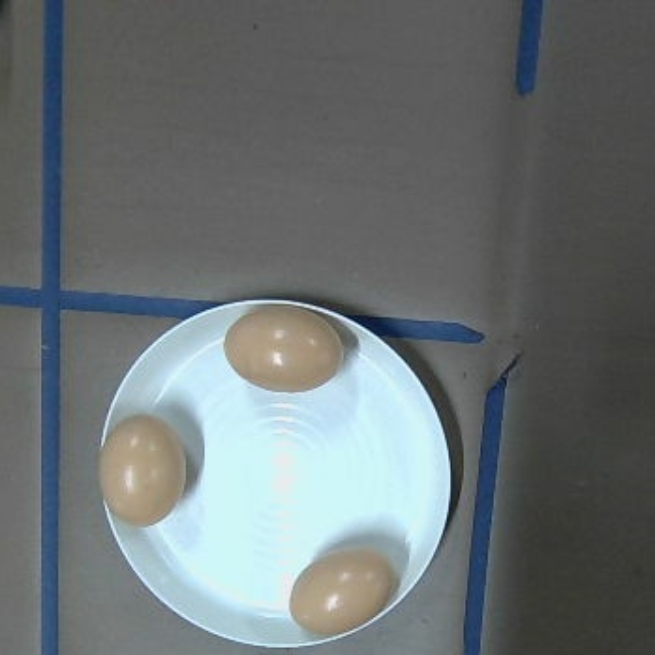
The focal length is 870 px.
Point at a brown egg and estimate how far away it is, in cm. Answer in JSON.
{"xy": [346, 586], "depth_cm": 43.7}
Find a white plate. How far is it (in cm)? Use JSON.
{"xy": [301, 477], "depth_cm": 46.5}
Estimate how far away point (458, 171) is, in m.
0.436
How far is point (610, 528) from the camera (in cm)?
46.4
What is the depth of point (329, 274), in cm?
44.8
